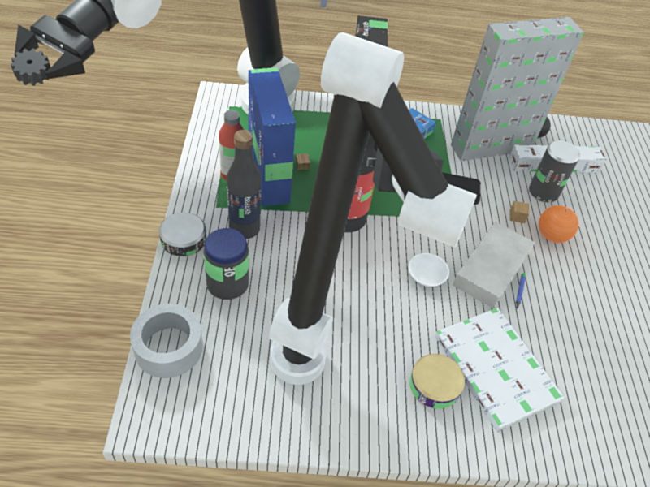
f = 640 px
What distance is there between the spot at 137,222 and the can @ 183,234?
124.7 cm
Checking: how far is the can @ 183,234 from my camera right now?
117.2 cm
Give me the direct distance from the jar @ 227,263 to the spot at 558,234.
64.5 cm
Between the bowl @ 428,269 and the spot at 482,399, which is at greater depth?
the bowl @ 428,269
Camera distance of the jar @ 227,263?
105.0 cm
